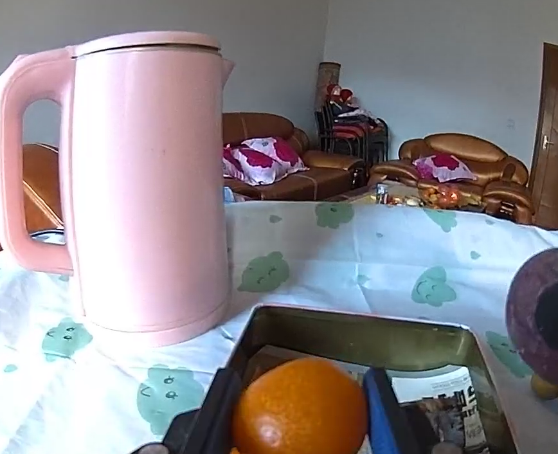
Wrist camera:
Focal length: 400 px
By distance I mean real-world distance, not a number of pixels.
As the crow flies, the spot at pixel 272,17 to the spot at pixel 435,8 is 187 cm.
The range from the camera to the spot at pixel 74,419 is 20 cm.
Looking through the camera, the spot at pixel 316,123 is about 462 cm away.
Along the camera's viewing axis, the spot at pixel 132,142 is 25 cm out.
From the lens, the spot at pixel 402,56 is about 412 cm away.
The distance from the camera to the spot at pixel 435,8 is 378 cm.
In camera coordinates, the spot at pixel 272,17 has a depth of 366 cm.
The spot at pixel 492,164 sits 343 cm from the camera.
